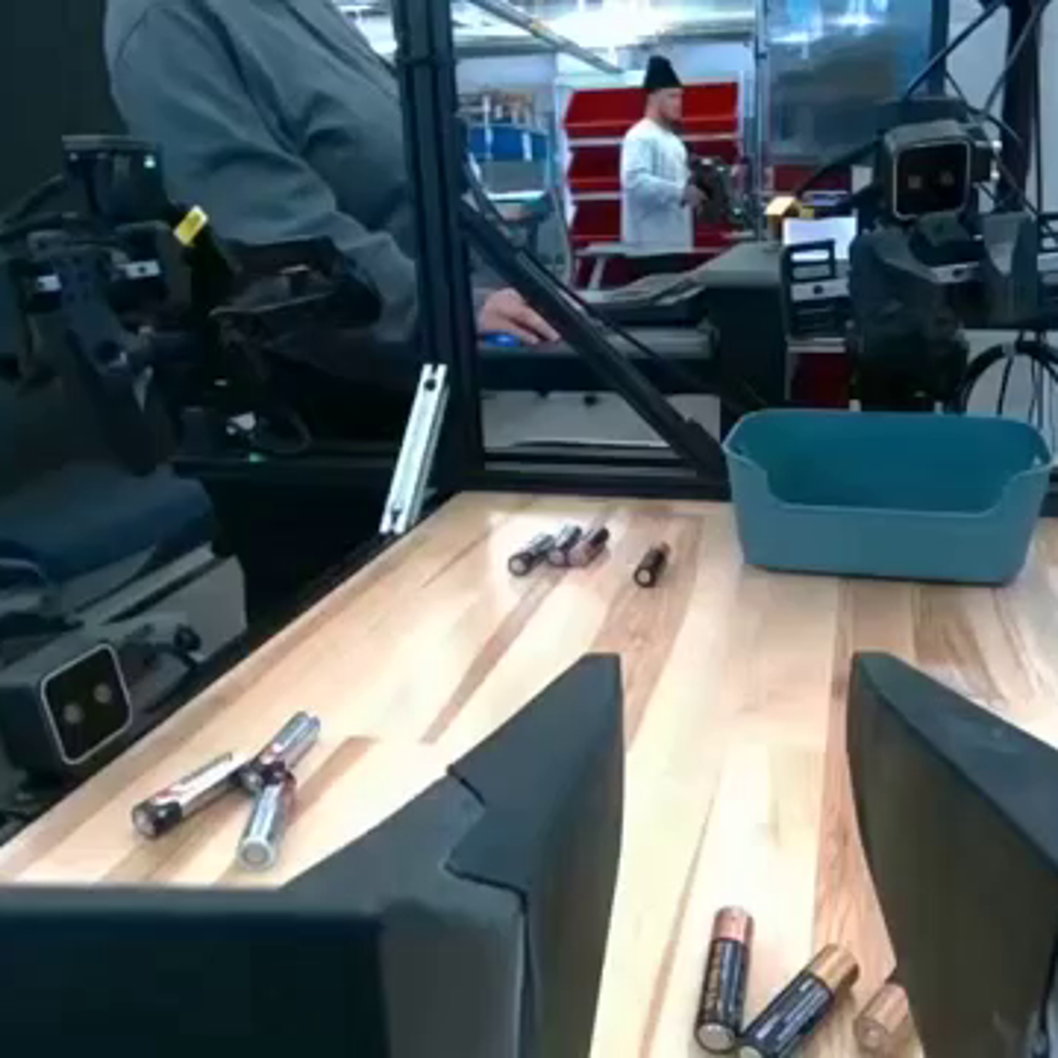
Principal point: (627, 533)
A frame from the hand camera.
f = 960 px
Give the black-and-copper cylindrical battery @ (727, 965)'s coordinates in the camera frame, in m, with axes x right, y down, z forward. [0.028, 0.134, 0.299]
